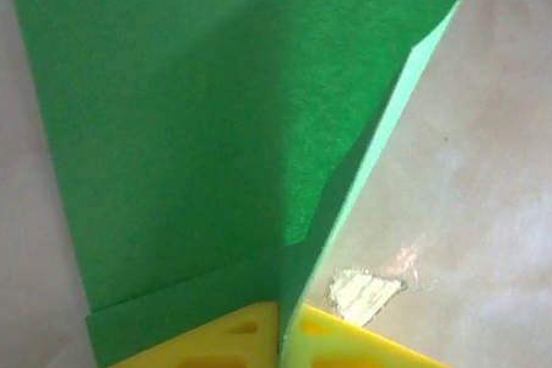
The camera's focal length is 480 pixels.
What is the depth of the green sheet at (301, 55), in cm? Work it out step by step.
Actual span ≈ 9.3 cm
Opposite edges: (41, 110), (444, 26)
Apparent span = sqrt((444 - 41)^2 + (110 - 26)^2) = 412 px
Distance = focal length * actual span / apparent span = 480 * 9.3 / 412 = 10.8 cm
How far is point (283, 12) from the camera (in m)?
0.10
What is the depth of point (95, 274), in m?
0.09
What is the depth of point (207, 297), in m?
0.09
